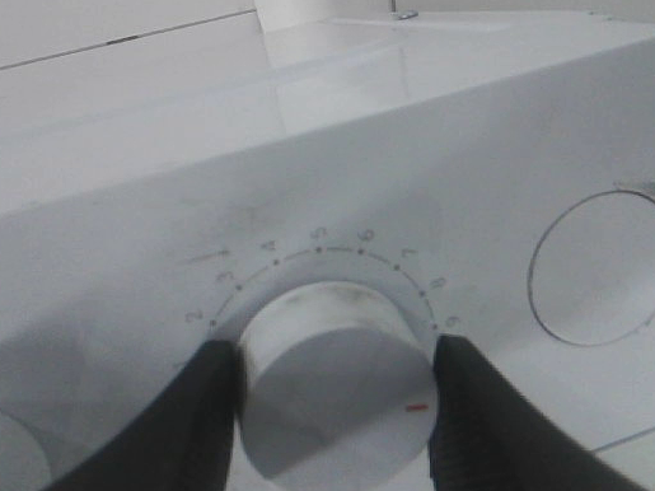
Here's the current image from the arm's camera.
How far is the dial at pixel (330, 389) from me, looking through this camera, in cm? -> 10.8 cm
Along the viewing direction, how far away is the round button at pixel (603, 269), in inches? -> 5.3 in
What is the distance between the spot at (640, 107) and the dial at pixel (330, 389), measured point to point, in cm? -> 8.2 cm
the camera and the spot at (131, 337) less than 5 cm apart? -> No
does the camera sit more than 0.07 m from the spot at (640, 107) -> Yes
